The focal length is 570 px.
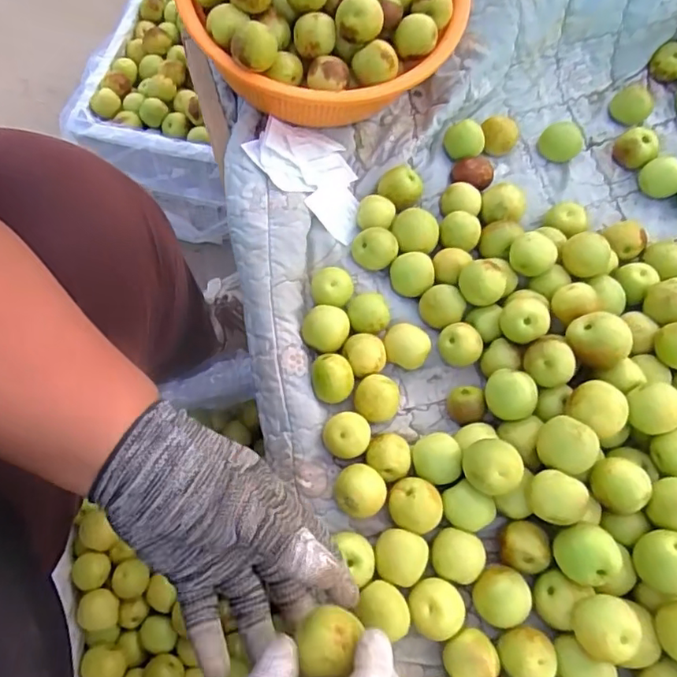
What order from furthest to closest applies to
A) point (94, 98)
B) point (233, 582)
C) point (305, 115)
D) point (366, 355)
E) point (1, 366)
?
point (94, 98) > point (305, 115) > point (366, 355) > point (233, 582) > point (1, 366)

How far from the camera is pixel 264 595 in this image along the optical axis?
0.35 m

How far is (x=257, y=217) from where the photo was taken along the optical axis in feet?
1.60

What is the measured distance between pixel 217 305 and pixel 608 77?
0.52 metres

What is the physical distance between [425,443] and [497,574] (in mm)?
96

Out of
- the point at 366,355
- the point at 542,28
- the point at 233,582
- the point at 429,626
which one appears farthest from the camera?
the point at 542,28

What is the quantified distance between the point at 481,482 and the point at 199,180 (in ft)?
1.81

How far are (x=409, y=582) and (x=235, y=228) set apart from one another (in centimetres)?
31.1

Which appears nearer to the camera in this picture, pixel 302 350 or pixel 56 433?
pixel 56 433

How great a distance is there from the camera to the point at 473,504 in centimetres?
41.2

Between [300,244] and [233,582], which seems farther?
[300,244]

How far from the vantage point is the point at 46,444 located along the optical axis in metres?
0.28

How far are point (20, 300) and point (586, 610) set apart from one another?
1.250ft

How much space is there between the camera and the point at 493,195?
0.52 m

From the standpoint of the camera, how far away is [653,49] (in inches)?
24.62

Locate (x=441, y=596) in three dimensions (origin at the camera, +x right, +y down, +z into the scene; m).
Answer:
(0.067, 0.170, 0.392)

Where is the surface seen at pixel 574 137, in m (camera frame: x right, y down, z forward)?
(0.223, -0.192, 0.556)

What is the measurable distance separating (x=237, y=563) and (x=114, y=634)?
295 mm

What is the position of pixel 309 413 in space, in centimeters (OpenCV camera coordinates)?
(-2.4, 5.6, 44.0)

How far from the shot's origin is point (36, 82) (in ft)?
3.71

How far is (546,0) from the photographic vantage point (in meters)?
0.56

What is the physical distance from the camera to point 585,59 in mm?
620

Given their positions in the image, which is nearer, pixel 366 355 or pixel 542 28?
pixel 366 355
